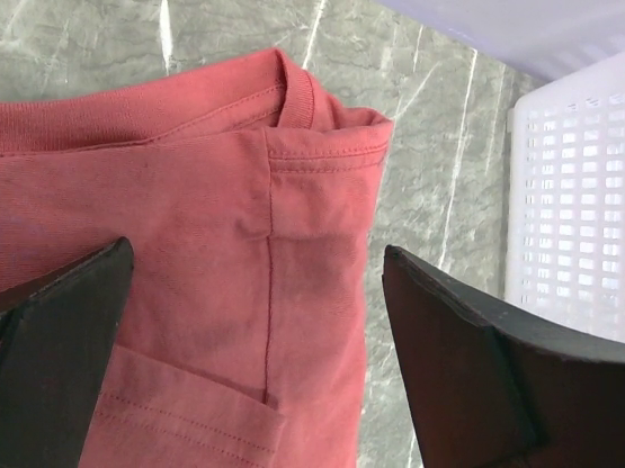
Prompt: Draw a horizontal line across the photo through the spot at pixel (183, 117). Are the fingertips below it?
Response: yes

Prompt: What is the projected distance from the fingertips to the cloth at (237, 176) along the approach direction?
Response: 3.2 centimeters

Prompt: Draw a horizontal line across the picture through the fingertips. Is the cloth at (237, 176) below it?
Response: no

